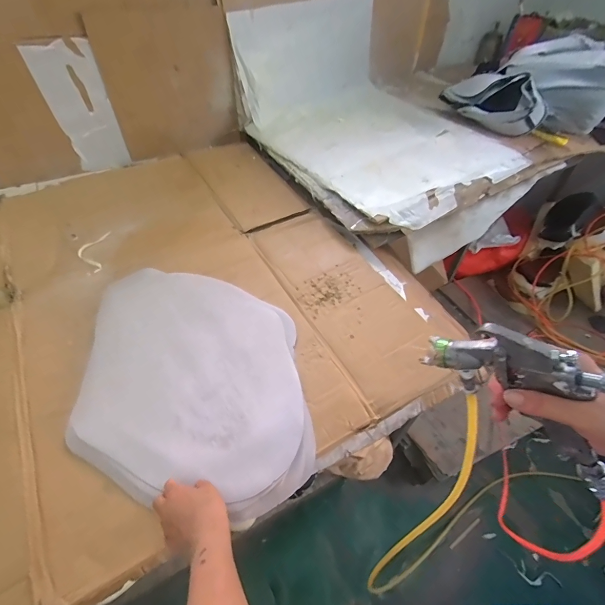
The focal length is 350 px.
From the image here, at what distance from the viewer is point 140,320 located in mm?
754

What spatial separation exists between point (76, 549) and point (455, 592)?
44.41 inches

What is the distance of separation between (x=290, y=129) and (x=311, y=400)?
3.115 feet

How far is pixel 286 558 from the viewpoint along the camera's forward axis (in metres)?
1.080

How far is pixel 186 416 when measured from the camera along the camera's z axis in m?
0.605

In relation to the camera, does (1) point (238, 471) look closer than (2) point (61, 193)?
Yes

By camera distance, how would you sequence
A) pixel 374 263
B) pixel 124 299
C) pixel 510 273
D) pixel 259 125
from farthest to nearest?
pixel 510 273
pixel 259 125
pixel 374 263
pixel 124 299

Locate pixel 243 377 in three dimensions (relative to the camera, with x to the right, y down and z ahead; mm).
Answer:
(-110, 141, 649)

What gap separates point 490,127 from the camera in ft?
3.734

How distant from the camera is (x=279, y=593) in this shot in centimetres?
101.6

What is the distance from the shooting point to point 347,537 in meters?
1.121

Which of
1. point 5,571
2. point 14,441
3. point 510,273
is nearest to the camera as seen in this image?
point 5,571

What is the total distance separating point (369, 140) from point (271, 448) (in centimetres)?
92.3

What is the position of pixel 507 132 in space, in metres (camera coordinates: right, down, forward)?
(0.657, -0.546, 1.106)

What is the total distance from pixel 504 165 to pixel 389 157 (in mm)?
378

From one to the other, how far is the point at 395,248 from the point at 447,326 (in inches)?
12.35

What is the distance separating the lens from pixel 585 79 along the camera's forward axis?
1.009m

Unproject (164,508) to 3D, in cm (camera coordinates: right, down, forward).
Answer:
(-18.6, 27.7, 46.4)

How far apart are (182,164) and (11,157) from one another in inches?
20.02

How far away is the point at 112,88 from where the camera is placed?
1.072 metres

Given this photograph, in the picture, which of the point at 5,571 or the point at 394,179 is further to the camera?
the point at 394,179

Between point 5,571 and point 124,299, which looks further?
point 124,299

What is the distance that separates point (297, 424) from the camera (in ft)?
2.000
